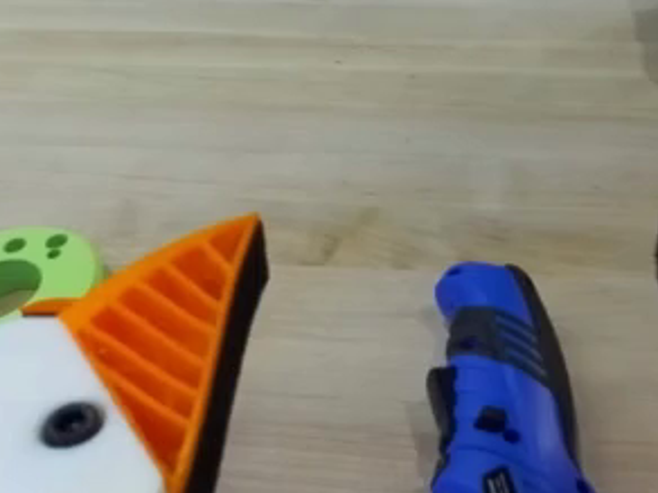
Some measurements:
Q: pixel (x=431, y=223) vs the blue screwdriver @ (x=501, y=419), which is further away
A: pixel (x=431, y=223)
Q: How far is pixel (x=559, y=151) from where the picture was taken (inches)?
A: approx. 17.9 in
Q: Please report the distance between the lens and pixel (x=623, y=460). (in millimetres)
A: approx. 311 mm
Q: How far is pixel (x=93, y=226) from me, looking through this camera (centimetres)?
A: approx. 45.1 cm
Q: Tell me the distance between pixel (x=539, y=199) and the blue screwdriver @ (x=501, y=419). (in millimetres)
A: approx. 174 mm
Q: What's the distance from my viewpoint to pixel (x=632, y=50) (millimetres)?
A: approx. 524 mm
